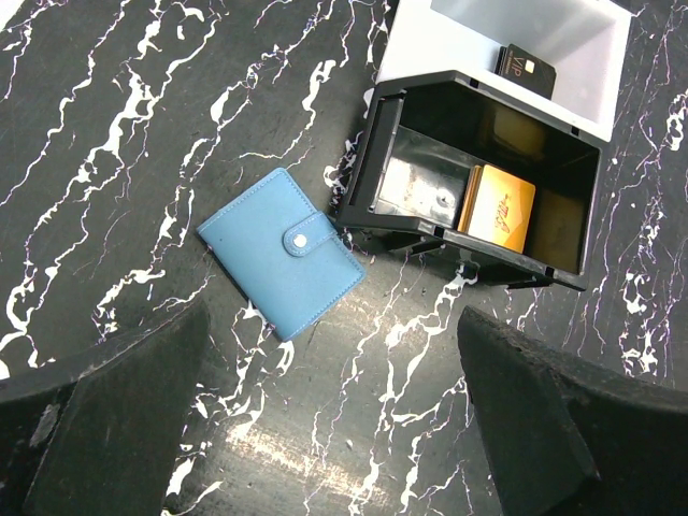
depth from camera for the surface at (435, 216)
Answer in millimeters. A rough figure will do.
360 millimetres.
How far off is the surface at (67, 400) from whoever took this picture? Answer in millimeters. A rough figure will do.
72 millimetres.
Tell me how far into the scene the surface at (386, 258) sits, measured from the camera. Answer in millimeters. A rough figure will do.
345 millimetres.
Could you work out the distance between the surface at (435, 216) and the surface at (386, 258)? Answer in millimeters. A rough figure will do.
59 millimetres.
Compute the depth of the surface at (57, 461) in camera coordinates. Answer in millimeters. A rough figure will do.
70 millimetres.
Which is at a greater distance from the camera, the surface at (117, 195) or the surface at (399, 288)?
The surface at (399, 288).
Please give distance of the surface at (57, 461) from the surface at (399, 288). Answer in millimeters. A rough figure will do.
292 millimetres.
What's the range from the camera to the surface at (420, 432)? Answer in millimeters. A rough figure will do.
336 millimetres.
